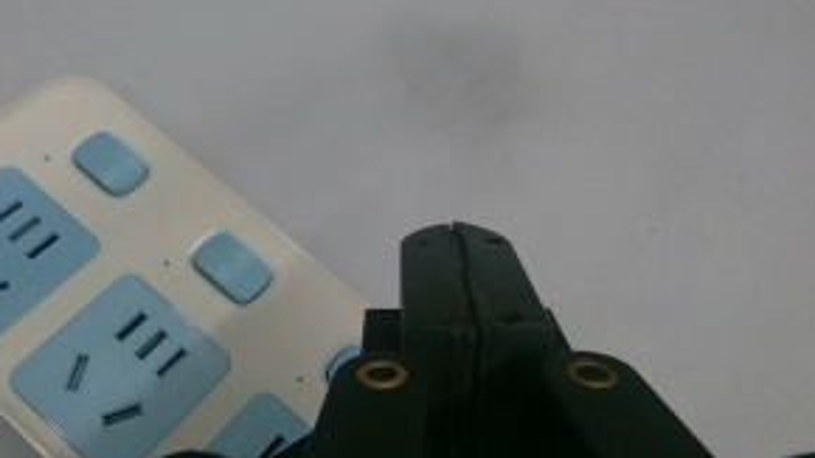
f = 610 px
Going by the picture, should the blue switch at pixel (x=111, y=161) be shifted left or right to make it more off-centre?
left
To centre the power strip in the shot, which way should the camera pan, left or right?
left
